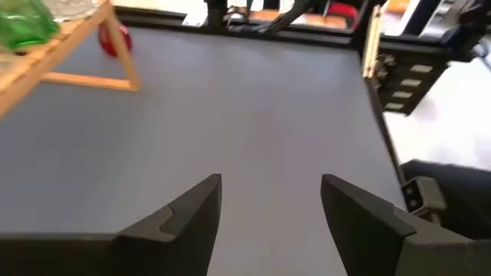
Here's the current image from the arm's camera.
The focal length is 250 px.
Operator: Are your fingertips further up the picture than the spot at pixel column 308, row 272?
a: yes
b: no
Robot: a: yes
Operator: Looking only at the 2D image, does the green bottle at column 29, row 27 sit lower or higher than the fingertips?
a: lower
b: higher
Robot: b: higher
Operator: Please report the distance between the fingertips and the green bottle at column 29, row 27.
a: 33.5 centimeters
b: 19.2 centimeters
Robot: a: 33.5 centimeters
